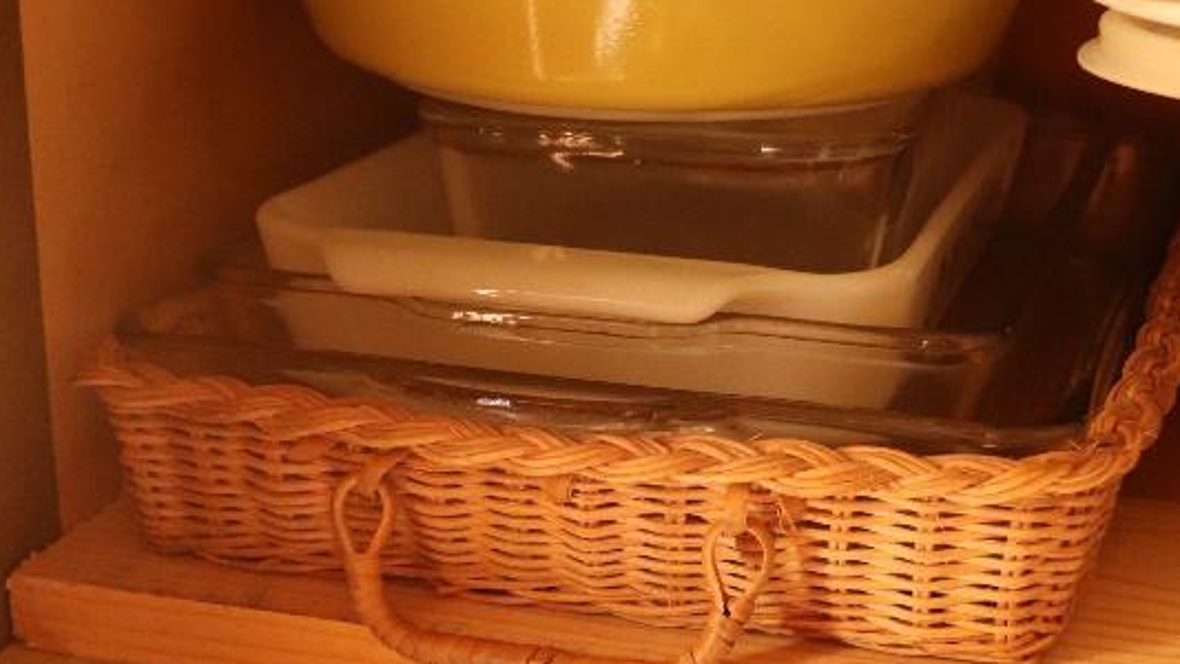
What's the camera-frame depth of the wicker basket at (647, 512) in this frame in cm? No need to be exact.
82 cm
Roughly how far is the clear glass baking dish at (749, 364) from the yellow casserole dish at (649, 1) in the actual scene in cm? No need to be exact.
10 cm
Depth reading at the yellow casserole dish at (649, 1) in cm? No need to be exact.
83 cm
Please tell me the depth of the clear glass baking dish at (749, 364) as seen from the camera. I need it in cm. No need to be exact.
85 cm
